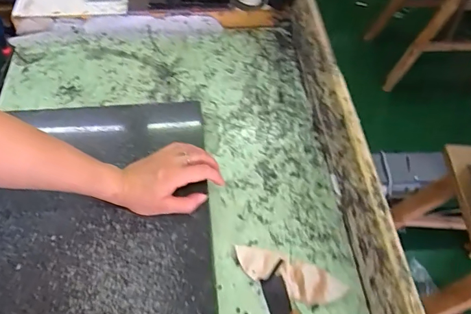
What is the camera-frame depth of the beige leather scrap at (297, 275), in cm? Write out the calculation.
Opposite edges: (233, 247), (339, 299)
True size across the view ≈ 14.4 cm
Size in pixels = √((339 − 233)² + (299 − 247)²) = 118 px
Focal length ≈ 390 px
Distance = focal length × true size ÷ size in pixels = 390 × 14.4 ÷ 118 = 47.6 cm
